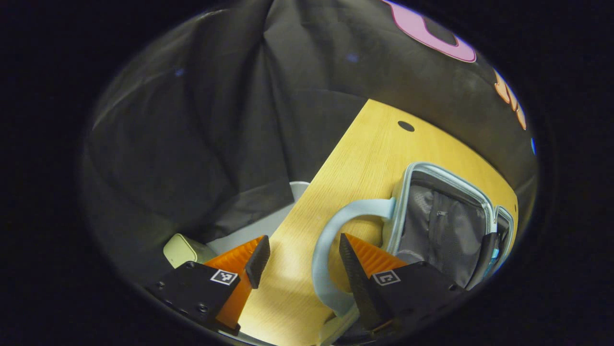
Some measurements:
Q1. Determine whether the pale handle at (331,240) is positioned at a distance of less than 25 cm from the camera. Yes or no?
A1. yes

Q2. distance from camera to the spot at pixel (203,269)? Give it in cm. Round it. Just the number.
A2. 6

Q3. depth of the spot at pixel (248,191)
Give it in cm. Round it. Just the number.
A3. 71

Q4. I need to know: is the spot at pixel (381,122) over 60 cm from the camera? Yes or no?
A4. no

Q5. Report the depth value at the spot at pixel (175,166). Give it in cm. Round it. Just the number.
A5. 36

